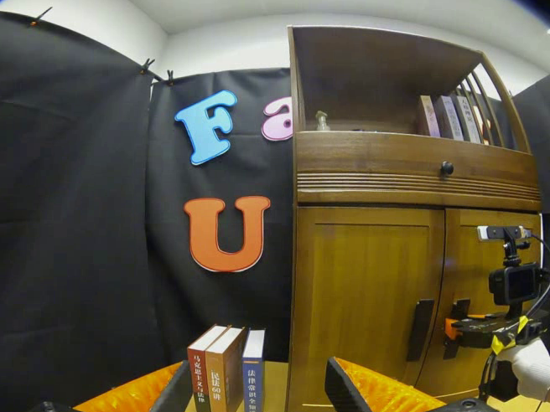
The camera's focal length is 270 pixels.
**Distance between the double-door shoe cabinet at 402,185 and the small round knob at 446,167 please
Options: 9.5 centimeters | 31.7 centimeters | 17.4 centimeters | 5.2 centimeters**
9.5 centimeters

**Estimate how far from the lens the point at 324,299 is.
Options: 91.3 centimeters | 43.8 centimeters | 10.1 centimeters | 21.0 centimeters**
43.8 centimeters

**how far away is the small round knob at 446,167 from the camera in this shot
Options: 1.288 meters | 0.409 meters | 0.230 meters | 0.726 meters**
0.409 meters

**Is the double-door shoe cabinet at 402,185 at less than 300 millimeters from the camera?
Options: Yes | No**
No

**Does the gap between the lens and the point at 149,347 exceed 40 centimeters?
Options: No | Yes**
Yes

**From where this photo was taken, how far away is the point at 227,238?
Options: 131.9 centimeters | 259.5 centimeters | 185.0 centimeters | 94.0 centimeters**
94.0 centimeters

